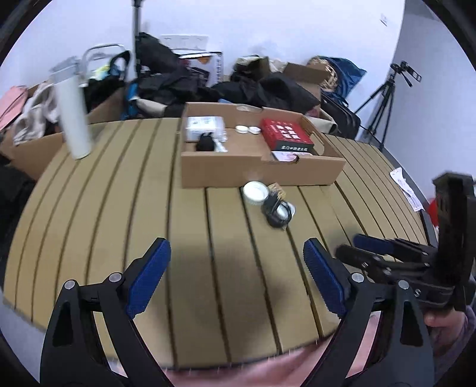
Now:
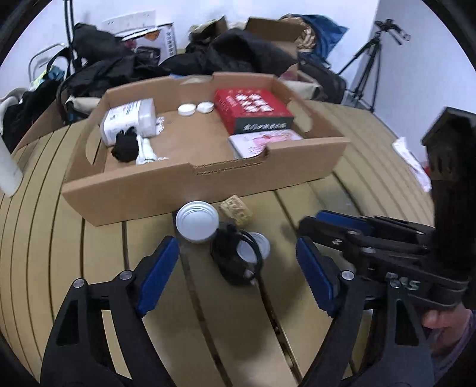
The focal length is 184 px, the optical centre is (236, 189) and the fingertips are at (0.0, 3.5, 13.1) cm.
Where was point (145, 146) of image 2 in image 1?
[221, 146]
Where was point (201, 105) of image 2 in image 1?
[251, 128]
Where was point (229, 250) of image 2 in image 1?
[273, 207]
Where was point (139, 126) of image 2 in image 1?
[215, 133]
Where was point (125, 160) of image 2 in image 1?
[208, 150]
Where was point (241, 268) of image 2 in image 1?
[278, 219]
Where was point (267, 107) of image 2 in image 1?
[297, 136]
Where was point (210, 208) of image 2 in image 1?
[263, 186]
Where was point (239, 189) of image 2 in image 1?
[279, 180]
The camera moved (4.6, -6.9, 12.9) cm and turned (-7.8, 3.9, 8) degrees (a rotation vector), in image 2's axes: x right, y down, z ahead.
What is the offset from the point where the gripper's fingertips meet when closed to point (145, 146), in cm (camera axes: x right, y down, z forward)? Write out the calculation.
Match in image 1: (221, 146)
Lens distortion: too large to triangulate
Depth by eye ≈ 20.2 cm
Right of the camera ≈ -11.2 cm
Down from the camera ≈ -5.3 cm
From the fingertips = (right, down, depth) - fingertips = (-11.2, -5.3, 20.2) - (0.0, 3.5, 13.1) = (-11.2, -8.8, 7.1) cm
Between the fingers? no
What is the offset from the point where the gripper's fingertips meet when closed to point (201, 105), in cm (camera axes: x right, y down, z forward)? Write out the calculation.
Match in image 1: (251, 128)
Lens distortion: too large to triangulate
Depth by eye ≈ 29.3 cm
Right of the camera ≈ -6.2 cm
Down from the camera ≈ -14.6 cm
From the fingertips = (right, down, depth) - fingertips = (-6.2, -14.6, 29.3) - (0.0, 3.5, 13.1) = (-6.2, -18.1, 16.2) cm
Between the fingers? no
